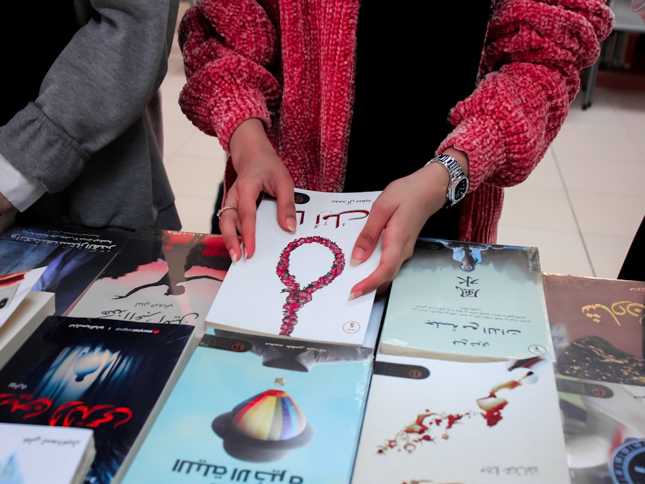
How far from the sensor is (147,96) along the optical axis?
86 centimetres

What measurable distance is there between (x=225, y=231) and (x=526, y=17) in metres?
0.52

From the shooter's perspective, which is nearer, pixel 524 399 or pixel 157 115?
pixel 524 399

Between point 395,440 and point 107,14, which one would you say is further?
point 107,14

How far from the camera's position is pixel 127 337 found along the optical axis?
676 mm

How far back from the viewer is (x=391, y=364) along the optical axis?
0.65 metres

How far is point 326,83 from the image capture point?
0.91m

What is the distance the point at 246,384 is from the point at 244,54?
21.7 inches

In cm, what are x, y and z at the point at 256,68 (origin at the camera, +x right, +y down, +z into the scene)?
(-10, -27, 95)

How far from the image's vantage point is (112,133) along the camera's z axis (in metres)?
0.85

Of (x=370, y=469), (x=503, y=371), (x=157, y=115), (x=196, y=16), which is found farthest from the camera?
(x=157, y=115)

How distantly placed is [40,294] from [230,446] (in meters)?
0.33

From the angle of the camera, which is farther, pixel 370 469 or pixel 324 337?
pixel 324 337

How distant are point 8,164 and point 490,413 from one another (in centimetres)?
69

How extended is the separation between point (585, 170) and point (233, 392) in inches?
109

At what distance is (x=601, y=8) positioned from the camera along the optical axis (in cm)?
86

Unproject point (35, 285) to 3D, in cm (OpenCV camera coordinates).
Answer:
(-37, 6, 78)

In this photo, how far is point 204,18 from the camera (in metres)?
0.99

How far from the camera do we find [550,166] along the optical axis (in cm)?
301

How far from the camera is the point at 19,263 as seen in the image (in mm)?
826

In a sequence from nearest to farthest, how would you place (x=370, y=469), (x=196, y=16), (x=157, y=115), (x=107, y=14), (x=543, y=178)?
(x=370, y=469), (x=107, y=14), (x=196, y=16), (x=157, y=115), (x=543, y=178)

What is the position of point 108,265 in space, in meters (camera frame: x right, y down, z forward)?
(-0.29, 0.03, 0.83)

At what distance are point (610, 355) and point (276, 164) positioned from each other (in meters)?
0.51
